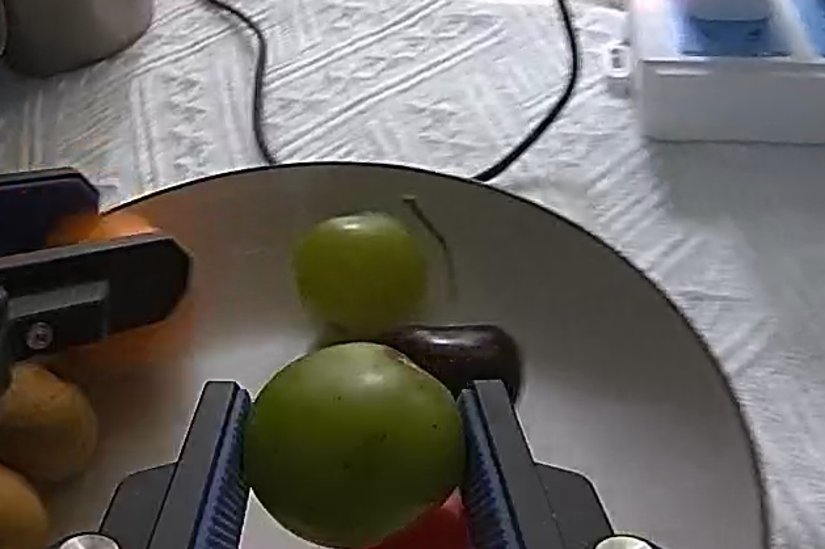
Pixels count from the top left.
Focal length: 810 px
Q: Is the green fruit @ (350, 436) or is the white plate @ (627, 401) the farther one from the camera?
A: the white plate
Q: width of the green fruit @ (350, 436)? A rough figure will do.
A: 0.03 meters
